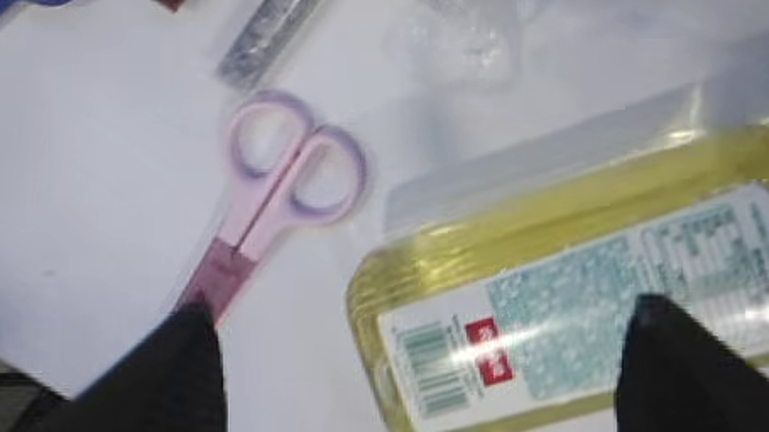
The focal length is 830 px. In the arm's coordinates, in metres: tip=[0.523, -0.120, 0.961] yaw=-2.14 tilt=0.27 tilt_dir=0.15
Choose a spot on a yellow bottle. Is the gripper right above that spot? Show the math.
Yellow bottle: pixel (490, 318)
Spot straight below the gripper: (495, 113)
Error right in the picture ~ 0.004 m
Error up in the picture ~ -0.046 m
Picture right, in the arm's axes = (cos(yaw), sin(yaw)) = (cos(-2.14), sin(-2.14)) = (-0.539, -0.842)
Picture up, in the arm's axes = (-sin(yaw), cos(yaw)) = (0.842, -0.539)
Move = error right * picture right + error up * picture up = 0.004 * (-0.539, -0.842) + (-0.046) * (0.842, -0.539) = (-0.041, 0.021) m
New position = tip + move = (0.523, -0.120) + (-0.041, 0.021) = (0.482, -0.099) m
Length of the move = sqrt((-0.041)**2 + 0.021**2) = 0.046 m
Lined up (within 0.02 m)? 0.046 >= 0.02, so no
